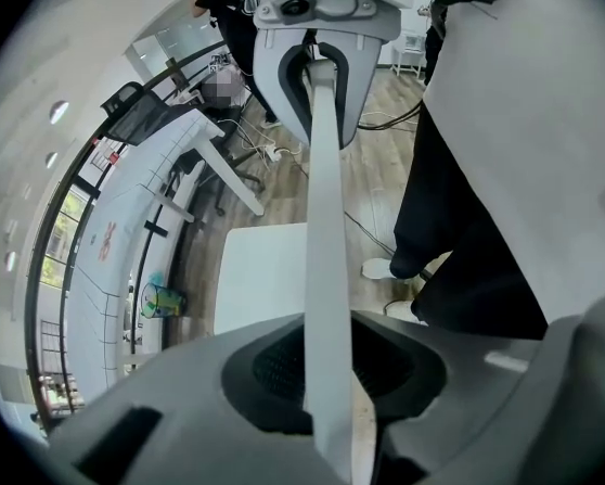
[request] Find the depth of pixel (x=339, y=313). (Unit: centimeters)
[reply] That's 6.4cm.
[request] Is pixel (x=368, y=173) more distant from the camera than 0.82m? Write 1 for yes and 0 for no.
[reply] 1
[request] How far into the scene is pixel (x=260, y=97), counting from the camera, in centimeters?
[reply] Maybe 122.8cm.
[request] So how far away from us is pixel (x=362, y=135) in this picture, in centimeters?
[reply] Pixel (x=362, y=135) sits about 120.2cm away.
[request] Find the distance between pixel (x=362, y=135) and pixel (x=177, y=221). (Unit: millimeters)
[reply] Straight line: 1766mm.
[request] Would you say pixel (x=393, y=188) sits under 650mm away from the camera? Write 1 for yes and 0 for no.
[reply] 0
